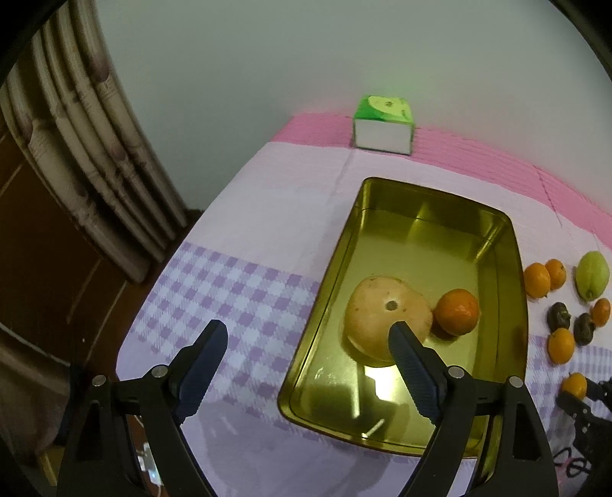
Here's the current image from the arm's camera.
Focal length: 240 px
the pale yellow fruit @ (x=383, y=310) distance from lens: 15 cm
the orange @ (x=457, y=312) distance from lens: 15 cm
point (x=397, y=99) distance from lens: 34 cm
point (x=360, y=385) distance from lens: 16 cm
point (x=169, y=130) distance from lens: 62 cm
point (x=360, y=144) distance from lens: 35 cm
